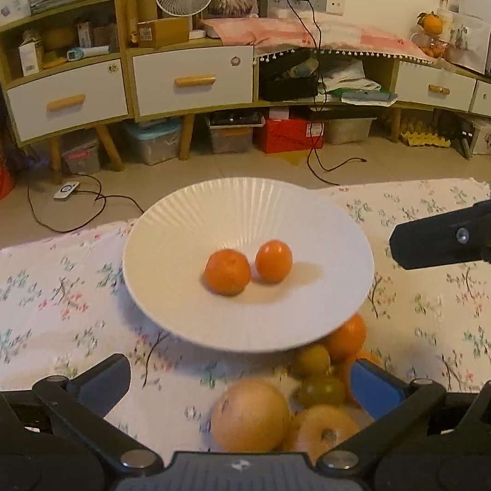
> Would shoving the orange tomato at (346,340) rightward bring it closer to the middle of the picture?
no
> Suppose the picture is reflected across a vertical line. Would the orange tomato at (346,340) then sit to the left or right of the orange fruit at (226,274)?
left
